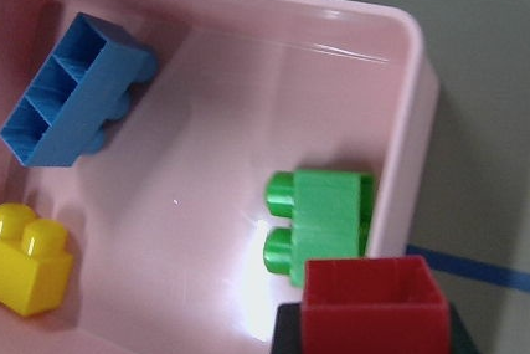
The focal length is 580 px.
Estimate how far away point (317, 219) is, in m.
0.306
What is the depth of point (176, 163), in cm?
38.0
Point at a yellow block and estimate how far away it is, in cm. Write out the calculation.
Position in the image: (19, 261)
Edge pixels: (1, 301), (44, 218)
Apparent span = √((44 − 1)² + (301 − 218)²) = 93 px
Actual span ≈ 6.0 cm
Depth = focal length × actual span ÷ apparent span = 580 × 6.0 ÷ 93 = 37.4 cm
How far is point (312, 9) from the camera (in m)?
0.251
